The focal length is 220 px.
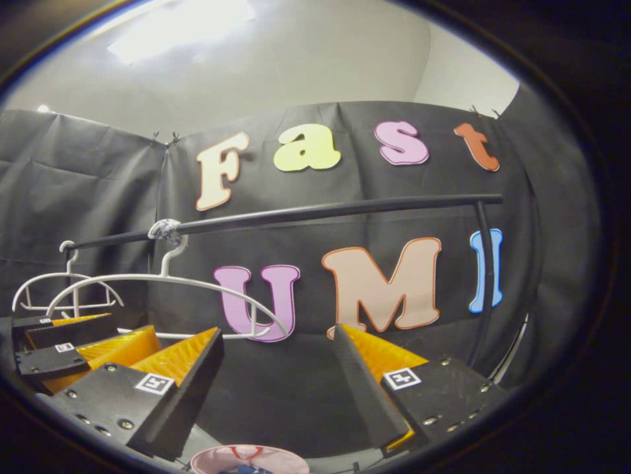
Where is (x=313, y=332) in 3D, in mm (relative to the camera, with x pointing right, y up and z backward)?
(4, -311, -553)

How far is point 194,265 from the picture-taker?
25.57 inches

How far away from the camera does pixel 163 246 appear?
650mm

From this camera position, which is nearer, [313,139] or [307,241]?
[307,241]

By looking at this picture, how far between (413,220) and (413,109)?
2.148 feet

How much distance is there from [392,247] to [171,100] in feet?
5.097

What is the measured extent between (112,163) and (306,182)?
84.5cm

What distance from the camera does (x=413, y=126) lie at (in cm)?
69.8

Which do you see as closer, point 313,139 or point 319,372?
point 319,372

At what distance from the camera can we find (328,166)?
683 millimetres

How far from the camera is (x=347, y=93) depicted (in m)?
0.870

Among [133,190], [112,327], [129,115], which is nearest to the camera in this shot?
[112,327]

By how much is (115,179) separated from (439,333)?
4.424ft

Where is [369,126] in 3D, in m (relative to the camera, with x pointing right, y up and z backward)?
(0.237, 0.499, -0.720)

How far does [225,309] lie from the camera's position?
601 millimetres

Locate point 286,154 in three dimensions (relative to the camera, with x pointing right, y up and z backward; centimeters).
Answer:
(-9.5, 34.9, -72.1)

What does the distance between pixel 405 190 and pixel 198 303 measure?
818 millimetres

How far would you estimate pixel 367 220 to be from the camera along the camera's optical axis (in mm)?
601

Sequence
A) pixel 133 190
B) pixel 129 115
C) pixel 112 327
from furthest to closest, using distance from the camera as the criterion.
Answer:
pixel 129 115, pixel 133 190, pixel 112 327

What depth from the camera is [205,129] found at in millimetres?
917

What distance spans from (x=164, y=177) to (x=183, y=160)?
0.133 m

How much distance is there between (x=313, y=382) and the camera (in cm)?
51.0

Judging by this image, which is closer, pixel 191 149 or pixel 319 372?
pixel 319 372
